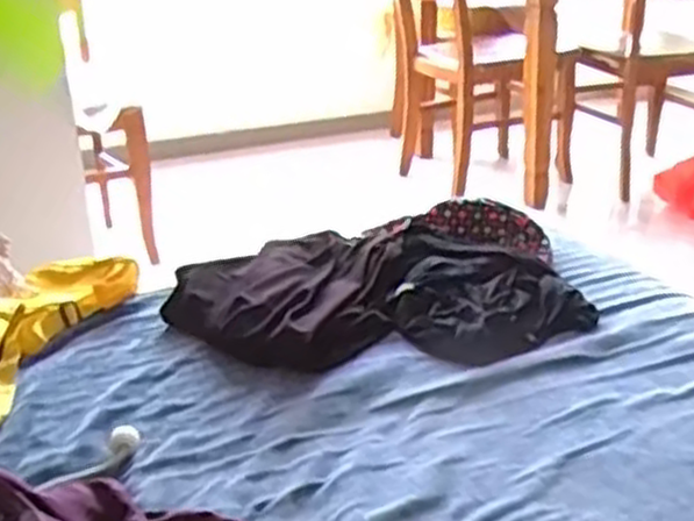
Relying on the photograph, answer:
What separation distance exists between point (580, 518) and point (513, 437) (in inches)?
5.09

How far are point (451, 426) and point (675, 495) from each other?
22.0 centimetres

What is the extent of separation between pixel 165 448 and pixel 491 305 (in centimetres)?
41.0

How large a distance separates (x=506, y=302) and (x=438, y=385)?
0.557ft

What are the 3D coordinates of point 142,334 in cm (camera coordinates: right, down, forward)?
(-23.7, 8.6, 108.1)

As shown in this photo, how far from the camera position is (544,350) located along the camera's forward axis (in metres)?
1.014

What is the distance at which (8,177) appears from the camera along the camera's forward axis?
166.7 centimetres

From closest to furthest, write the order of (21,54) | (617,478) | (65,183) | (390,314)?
(617,478) → (390,314) → (21,54) → (65,183)

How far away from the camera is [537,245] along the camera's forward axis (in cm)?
124.6

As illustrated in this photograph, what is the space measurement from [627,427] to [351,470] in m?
0.267

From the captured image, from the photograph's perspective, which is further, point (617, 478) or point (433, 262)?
point (433, 262)

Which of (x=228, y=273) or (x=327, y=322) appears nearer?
(x=327, y=322)

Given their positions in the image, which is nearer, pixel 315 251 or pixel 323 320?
pixel 323 320

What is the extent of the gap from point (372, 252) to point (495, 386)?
30.5 centimetres

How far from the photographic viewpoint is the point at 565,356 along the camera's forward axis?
100.8cm

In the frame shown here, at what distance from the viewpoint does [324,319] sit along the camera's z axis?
1.035 metres

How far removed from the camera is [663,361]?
0.987 meters

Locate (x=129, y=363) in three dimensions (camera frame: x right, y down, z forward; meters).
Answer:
(-0.239, 0.113, 1.025)

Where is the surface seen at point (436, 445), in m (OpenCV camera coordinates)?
(0.084, 0.175, 0.867)

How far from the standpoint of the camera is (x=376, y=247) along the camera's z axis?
1204 millimetres

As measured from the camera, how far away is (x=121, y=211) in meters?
2.701

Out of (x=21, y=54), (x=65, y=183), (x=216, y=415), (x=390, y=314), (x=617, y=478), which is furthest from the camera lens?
(x=65, y=183)

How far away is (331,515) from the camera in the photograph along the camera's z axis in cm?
78.1
